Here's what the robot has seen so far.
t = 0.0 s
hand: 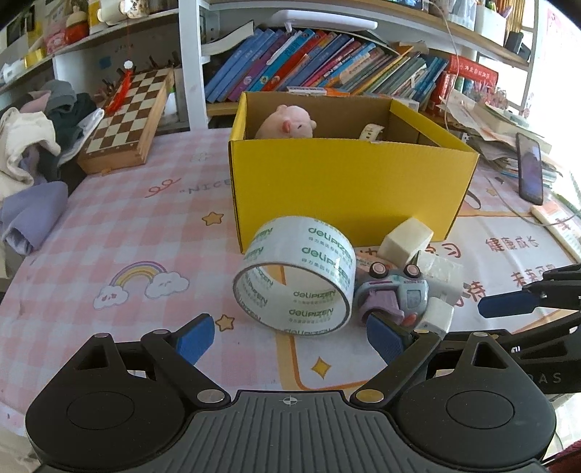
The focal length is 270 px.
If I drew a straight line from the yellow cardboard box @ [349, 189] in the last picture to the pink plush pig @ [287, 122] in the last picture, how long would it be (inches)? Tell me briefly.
Best guess: 5.3 in.
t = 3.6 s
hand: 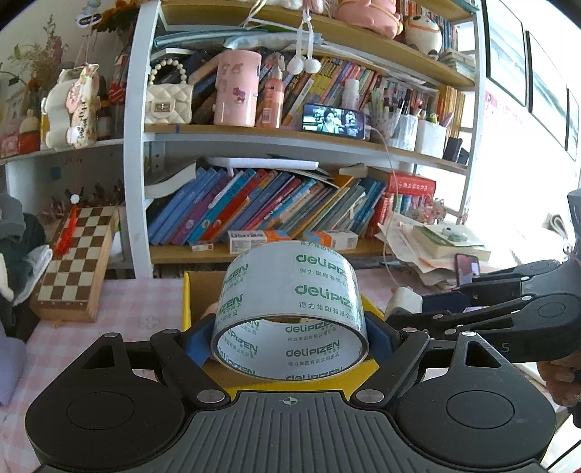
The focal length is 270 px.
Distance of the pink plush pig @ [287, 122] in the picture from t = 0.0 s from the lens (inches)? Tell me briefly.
Its depth is about 11.8 in.
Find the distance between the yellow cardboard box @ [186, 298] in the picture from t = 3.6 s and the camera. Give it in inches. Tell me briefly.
Looks like 12.3 in.
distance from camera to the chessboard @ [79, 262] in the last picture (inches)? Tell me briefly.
Close to 15.9 in.
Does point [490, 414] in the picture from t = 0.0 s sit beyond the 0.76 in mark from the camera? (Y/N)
Y.
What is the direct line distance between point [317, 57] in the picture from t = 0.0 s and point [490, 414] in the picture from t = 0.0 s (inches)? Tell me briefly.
It comes to 27.5 in.
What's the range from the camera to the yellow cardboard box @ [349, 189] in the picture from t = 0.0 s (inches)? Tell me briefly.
About 9.0 in.
